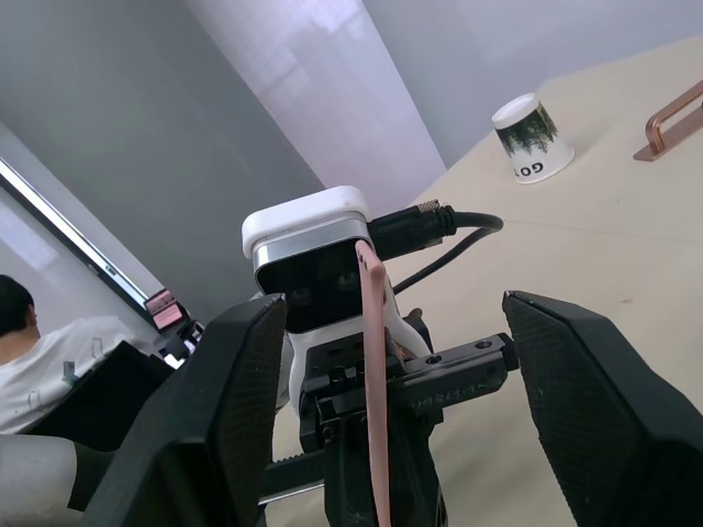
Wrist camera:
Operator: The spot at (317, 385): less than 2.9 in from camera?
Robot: no
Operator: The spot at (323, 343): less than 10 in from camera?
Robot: yes
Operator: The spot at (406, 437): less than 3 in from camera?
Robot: no
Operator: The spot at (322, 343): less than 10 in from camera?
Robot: yes
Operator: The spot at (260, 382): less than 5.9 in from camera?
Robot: yes
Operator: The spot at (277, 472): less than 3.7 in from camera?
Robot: no
